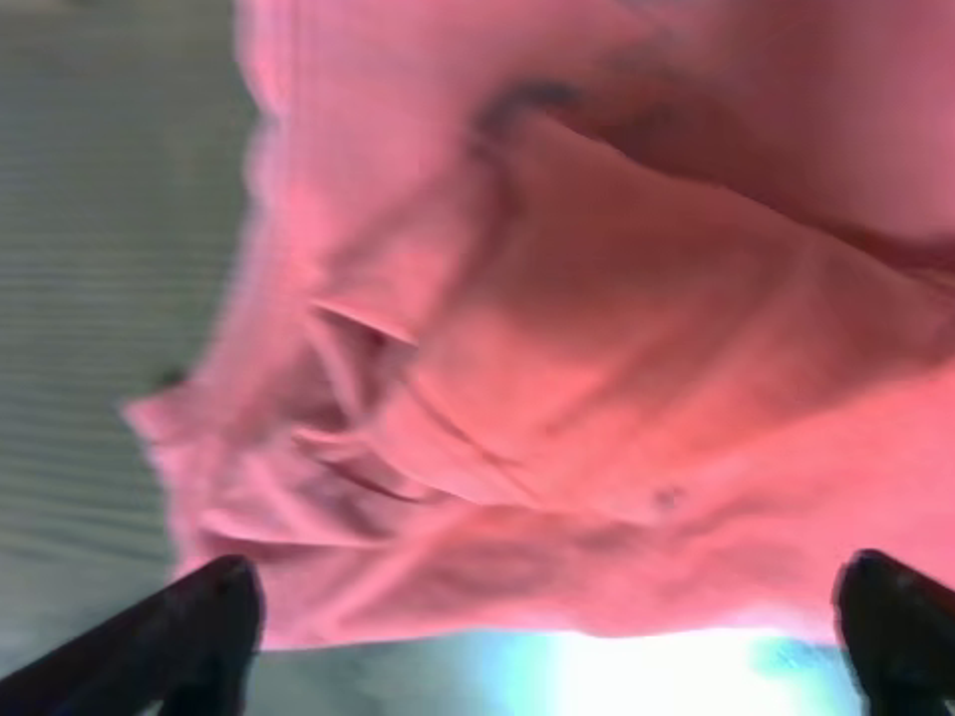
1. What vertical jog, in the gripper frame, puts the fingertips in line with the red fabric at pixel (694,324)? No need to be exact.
Up: 11 mm.
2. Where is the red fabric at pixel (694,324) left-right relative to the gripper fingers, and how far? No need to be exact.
Right: 35 mm.
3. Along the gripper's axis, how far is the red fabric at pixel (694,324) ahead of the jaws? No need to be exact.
72 mm.
